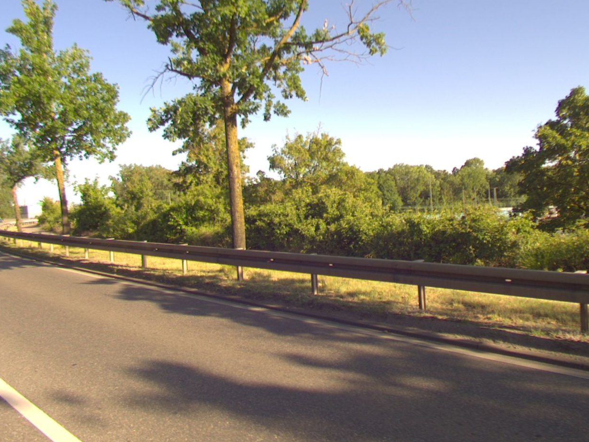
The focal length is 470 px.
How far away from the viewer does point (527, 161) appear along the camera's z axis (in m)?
14.5

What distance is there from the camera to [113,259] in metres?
13.8

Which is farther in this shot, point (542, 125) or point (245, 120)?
point (542, 125)

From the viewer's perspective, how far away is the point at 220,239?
1617cm

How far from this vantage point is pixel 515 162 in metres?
15.3

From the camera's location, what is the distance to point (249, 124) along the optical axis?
10.2 metres

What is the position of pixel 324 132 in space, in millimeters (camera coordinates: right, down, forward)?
(1125, -3228, 17730)

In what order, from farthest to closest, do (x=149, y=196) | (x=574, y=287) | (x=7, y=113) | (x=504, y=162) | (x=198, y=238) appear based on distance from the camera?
(x=149, y=196)
(x=7, y=113)
(x=198, y=238)
(x=504, y=162)
(x=574, y=287)

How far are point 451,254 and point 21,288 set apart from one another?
29.7ft

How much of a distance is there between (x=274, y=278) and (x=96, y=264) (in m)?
6.15

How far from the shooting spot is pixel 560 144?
41.6 ft

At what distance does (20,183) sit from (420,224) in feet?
84.1

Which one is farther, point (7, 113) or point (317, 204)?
point (7, 113)

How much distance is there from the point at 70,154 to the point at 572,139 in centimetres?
1823

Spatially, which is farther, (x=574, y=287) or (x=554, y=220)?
(x=554, y=220)

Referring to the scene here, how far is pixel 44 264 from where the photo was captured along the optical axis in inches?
605

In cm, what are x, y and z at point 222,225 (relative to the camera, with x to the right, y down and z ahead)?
(-274, 15, 1836)

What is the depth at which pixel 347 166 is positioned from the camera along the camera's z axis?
16.8 m

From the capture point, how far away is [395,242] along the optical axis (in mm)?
10946

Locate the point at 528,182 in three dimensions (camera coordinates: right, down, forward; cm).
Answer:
(699, -113, 1384)

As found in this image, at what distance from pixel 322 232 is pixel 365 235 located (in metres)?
1.50

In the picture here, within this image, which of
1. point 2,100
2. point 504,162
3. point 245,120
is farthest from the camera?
point 2,100

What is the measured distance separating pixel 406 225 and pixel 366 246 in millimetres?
1070
